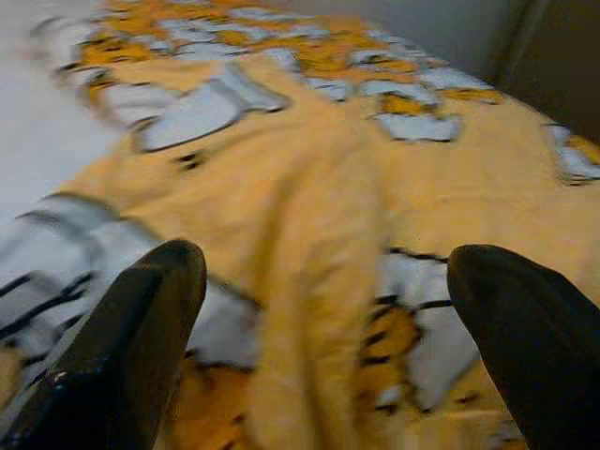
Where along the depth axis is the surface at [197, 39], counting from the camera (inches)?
33.2

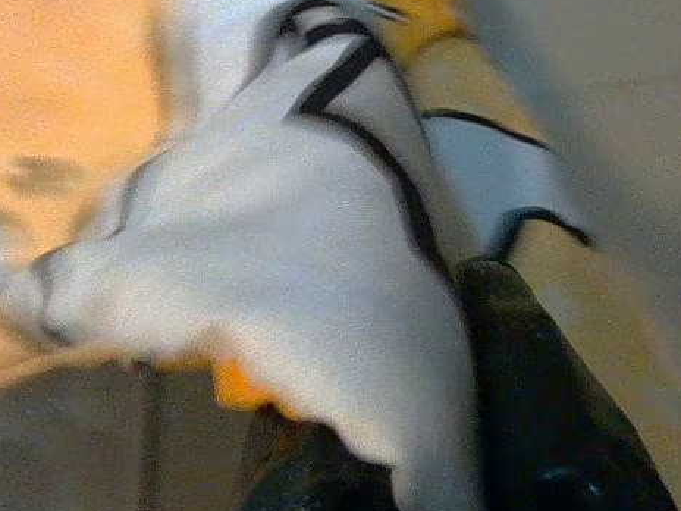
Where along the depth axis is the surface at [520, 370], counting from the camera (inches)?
2.5

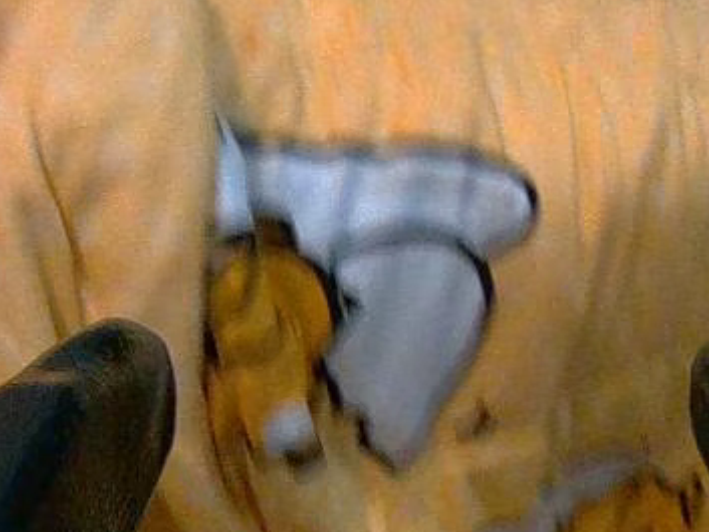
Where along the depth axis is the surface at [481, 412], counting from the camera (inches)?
15.8

